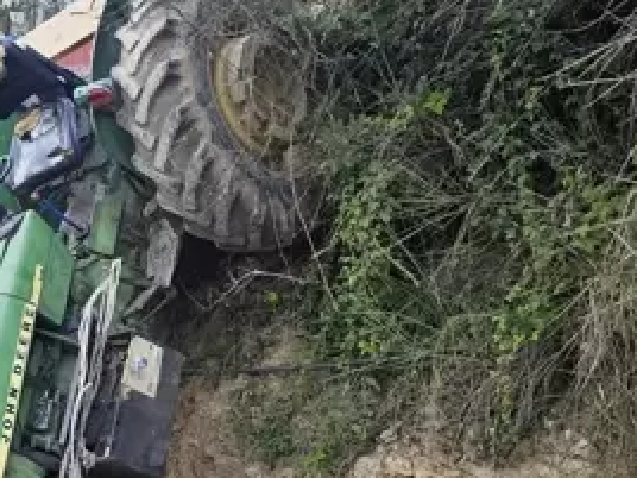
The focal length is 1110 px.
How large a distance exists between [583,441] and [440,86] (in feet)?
4.48

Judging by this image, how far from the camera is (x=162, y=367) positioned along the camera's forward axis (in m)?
3.91

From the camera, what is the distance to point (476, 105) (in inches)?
158

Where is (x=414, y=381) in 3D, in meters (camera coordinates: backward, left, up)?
(-3.85, -0.32, -0.49)

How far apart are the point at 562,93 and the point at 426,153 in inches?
21.3

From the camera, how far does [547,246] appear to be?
3387 millimetres

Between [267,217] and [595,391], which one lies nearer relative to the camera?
[595,391]

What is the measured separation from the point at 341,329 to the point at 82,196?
1.11m

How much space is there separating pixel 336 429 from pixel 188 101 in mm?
1296

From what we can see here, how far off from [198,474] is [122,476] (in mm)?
852

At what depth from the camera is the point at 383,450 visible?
380cm

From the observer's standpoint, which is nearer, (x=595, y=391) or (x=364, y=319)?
(x=595, y=391)

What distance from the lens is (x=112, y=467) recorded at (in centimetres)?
368

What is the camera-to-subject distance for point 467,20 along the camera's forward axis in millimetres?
3994

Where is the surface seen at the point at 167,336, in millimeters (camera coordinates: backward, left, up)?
(-4803, 659, -426)

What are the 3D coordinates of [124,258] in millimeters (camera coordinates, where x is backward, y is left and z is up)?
(-4269, 754, -73)

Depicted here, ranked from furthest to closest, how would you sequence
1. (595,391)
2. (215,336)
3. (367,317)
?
(215,336), (367,317), (595,391)

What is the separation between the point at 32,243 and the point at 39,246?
33 mm

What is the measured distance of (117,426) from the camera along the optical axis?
3736 millimetres

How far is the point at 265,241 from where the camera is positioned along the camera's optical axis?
14.2 feet

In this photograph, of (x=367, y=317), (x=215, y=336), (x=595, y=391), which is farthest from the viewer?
(x=215, y=336)

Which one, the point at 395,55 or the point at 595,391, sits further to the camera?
the point at 395,55

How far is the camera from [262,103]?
14.2 ft
